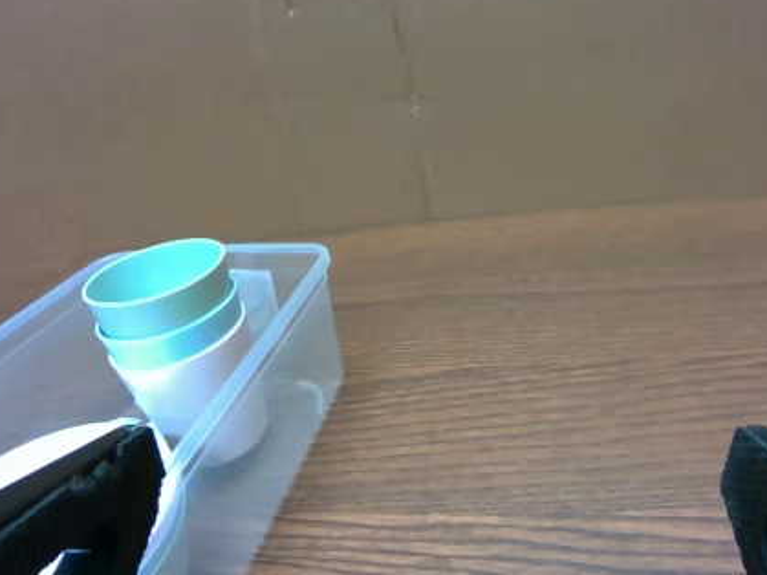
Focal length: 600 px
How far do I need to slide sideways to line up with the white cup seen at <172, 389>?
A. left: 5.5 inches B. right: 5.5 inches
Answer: A. left: 5.5 inches
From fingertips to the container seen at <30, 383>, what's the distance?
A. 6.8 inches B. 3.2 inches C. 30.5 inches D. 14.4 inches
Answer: D. 14.4 inches
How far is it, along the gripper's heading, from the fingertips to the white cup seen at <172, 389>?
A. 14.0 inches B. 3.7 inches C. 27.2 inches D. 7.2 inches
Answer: D. 7.2 inches
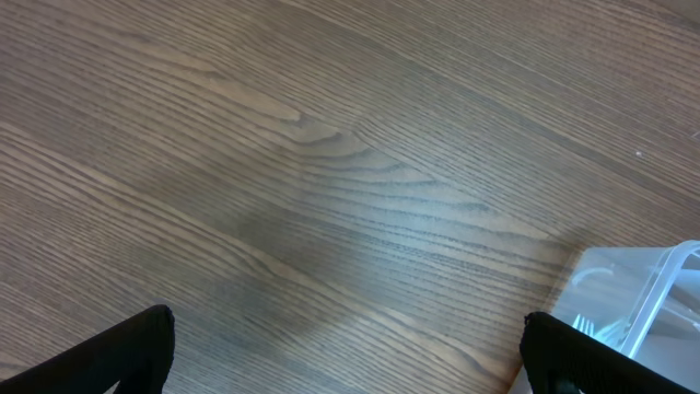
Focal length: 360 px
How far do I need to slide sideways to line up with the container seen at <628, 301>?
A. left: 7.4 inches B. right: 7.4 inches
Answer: B. right: 7.4 inches
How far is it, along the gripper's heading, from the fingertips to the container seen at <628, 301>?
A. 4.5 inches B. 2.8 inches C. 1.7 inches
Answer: A. 4.5 inches
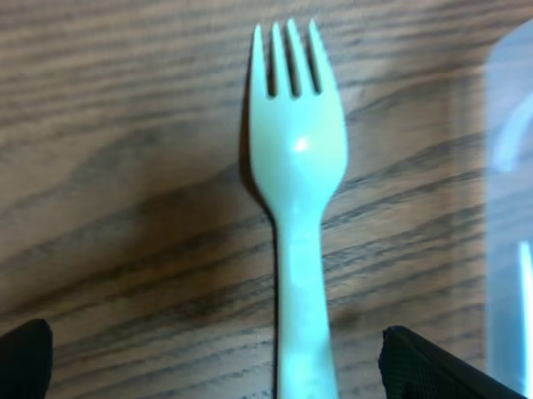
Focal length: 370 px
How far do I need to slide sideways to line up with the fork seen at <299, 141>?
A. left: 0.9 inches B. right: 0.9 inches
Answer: B. right: 0.9 inches
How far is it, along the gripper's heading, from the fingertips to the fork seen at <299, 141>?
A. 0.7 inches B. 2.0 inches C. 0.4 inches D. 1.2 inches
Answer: D. 1.2 inches
